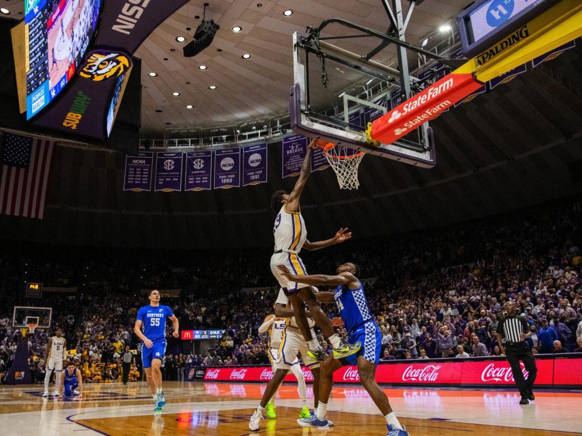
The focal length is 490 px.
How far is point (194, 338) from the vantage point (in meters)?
29.0

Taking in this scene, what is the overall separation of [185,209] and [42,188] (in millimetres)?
10365

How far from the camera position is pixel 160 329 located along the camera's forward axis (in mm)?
8185

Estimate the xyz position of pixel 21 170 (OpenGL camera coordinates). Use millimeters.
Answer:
(-11822, 2090, -21535)

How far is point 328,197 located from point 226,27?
546 inches

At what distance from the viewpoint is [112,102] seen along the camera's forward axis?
486 inches

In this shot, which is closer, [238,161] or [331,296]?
[331,296]

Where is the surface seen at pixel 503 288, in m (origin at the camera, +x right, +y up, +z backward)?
(7.64, -2.54, -17.55)

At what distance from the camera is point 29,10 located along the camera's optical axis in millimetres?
11041

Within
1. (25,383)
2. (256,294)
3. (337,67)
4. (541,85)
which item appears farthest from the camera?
(256,294)

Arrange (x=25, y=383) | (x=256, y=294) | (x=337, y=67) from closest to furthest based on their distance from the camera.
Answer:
1. (x=337, y=67)
2. (x=25, y=383)
3. (x=256, y=294)

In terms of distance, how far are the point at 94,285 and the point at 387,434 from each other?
30.7 metres

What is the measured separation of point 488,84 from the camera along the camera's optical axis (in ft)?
43.9

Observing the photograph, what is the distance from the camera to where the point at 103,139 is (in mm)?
13119

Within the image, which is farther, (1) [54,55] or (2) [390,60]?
(2) [390,60]

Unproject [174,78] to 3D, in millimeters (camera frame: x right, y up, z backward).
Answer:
(-4775, 5751, -20156)

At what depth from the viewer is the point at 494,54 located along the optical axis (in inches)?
237

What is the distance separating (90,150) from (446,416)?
77.5ft

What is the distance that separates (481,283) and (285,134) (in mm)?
10803

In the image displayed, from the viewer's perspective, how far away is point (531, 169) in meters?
22.9

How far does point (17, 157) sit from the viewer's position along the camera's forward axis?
21.3 meters

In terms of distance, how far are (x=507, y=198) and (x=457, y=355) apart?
13.4 metres

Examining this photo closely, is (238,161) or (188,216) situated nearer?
(238,161)
